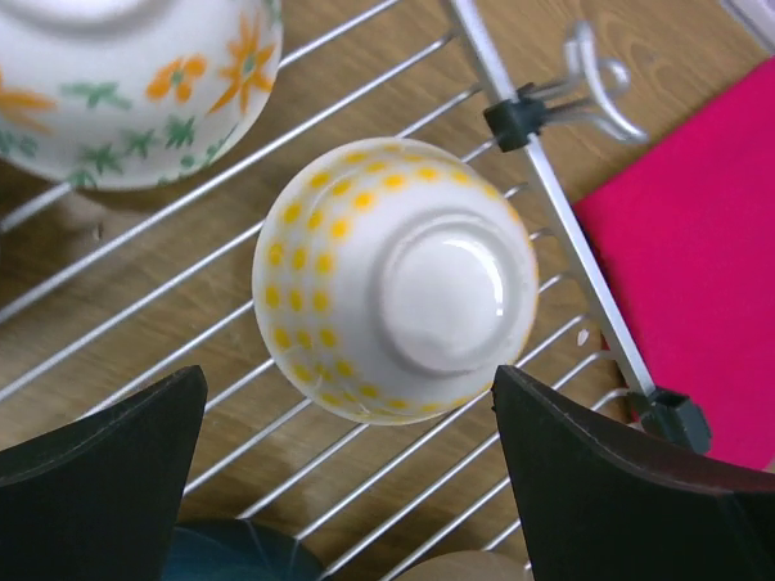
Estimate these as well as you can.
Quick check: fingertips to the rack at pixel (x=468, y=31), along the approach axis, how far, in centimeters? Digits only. 12.2
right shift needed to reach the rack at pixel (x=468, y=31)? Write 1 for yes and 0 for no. 1
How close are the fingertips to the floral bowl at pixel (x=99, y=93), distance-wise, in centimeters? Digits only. 10.5
